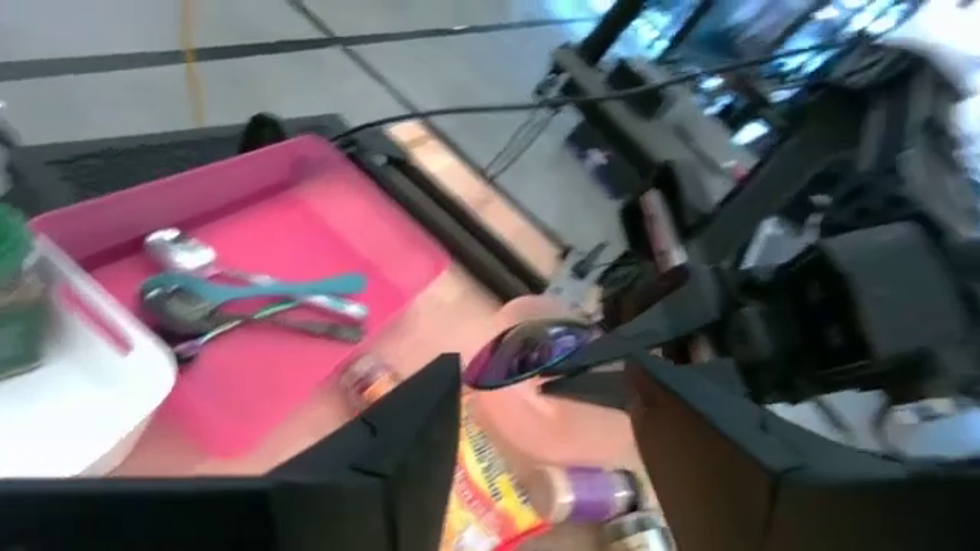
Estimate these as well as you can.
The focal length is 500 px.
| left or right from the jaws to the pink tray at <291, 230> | Left. |
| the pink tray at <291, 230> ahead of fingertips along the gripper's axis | 361 millimeters. |
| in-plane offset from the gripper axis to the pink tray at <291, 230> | Left 204 millimeters and down 60 millimeters. |
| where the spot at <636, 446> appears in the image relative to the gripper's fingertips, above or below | Below. |
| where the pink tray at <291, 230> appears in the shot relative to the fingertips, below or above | Above. |
